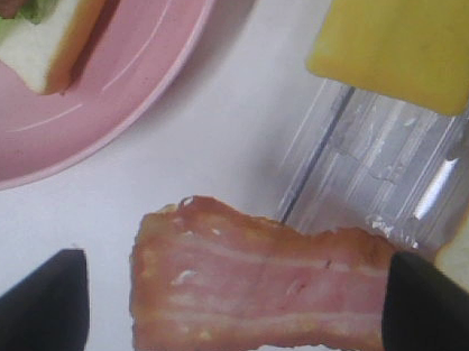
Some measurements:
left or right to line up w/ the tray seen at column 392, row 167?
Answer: Right.
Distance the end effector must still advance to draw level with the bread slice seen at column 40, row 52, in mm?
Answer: 92 millimeters.
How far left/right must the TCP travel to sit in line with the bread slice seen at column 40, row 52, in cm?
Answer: Left 6.6 centimeters.
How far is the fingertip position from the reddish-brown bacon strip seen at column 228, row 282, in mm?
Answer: 43 millimeters.
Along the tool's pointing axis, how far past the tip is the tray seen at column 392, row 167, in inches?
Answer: 3.8 inches.
